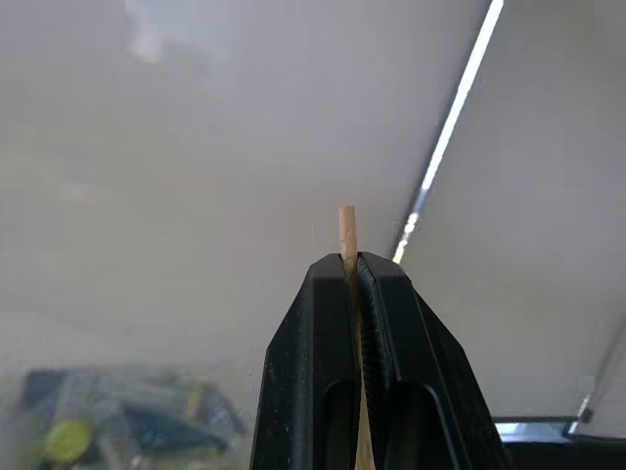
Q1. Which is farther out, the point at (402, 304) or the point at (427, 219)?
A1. point at (427, 219)

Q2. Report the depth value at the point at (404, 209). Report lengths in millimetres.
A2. 783

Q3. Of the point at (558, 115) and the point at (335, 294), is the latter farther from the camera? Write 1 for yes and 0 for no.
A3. 0

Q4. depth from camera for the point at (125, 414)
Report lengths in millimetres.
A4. 460

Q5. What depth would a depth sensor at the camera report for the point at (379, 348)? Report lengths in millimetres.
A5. 68

